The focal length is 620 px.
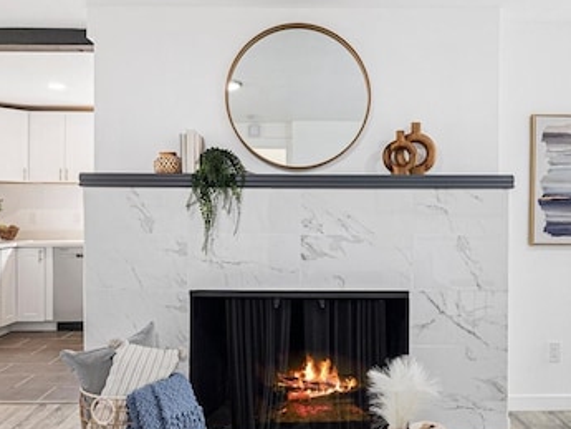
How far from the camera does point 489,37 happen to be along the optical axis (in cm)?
353

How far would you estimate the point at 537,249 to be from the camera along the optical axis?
3.84 m

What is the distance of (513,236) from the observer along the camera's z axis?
3.84 meters

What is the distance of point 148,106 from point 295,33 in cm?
94

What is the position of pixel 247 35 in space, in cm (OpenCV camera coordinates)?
(-21, -102, 357)

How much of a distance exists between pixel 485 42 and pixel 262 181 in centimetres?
151

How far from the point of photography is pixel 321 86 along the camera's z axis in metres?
3.54

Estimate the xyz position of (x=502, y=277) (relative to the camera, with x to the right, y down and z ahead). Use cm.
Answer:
(121, 35, 342)

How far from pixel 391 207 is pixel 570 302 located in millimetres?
1397

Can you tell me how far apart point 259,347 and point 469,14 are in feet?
7.29

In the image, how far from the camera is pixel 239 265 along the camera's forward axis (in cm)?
346

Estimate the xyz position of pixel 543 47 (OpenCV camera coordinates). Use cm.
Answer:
(162, -105, 384)

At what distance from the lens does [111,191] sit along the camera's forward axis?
135 inches

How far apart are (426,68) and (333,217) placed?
3.35 feet

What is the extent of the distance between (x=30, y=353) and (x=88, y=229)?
2.53m

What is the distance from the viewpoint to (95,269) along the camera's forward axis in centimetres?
346

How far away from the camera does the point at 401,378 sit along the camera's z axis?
1824 mm

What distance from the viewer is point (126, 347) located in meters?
3.13
